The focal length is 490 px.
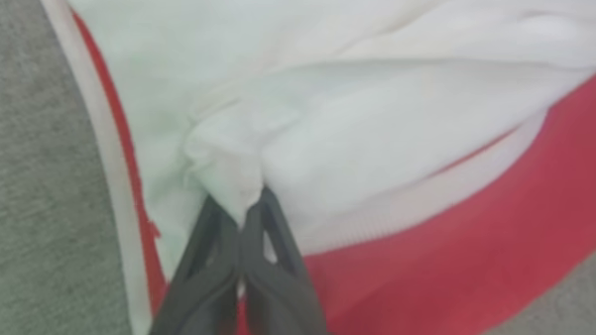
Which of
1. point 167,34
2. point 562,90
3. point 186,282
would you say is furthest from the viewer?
point 562,90

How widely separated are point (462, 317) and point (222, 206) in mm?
75

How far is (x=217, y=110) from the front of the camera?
0.333 ft

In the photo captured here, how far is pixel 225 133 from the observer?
0.100m

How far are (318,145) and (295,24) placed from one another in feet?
0.089

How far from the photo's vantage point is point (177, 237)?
10.0 cm

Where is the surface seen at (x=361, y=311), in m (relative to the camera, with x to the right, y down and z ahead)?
(0.015, 0.035, 0.120)

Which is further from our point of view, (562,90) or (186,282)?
(562,90)

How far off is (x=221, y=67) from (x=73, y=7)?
32 millimetres

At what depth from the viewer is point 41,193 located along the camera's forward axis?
0.093 metres

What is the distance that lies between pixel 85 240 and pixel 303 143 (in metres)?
0.050

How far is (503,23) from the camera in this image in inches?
4.73

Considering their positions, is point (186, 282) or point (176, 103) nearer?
point (186, 282)

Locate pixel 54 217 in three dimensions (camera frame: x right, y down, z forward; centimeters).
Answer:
(-4.9, 1.0, 9.5)

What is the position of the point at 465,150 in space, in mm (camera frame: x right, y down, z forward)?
(40, -4, 119)

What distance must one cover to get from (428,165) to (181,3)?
0.217 feet

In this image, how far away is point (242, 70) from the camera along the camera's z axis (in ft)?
0.340

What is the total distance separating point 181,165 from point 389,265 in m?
0.056

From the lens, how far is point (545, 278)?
5.38 inches

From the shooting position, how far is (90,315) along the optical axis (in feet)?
0.321

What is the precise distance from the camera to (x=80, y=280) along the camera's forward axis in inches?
3.82

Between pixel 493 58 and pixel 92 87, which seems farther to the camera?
pixel 493 58

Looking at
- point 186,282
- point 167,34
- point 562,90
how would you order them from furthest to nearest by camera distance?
point 562,90
point 167,34
point 186,282
